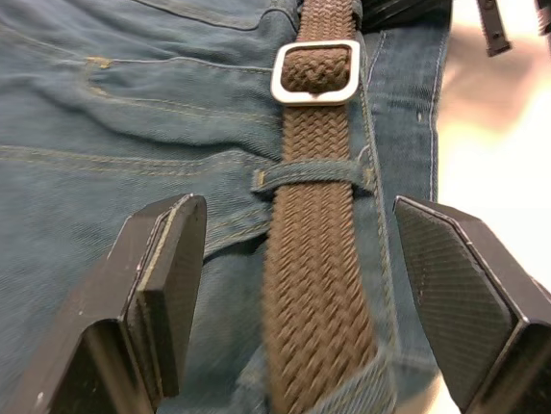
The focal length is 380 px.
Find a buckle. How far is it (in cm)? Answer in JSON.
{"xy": [339, 96], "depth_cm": 19.2}
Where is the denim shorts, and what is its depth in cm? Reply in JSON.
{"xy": [117, 96], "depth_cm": 23.5}
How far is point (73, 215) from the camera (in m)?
0.198
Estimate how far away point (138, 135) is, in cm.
22.2
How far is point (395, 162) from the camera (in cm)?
20.4
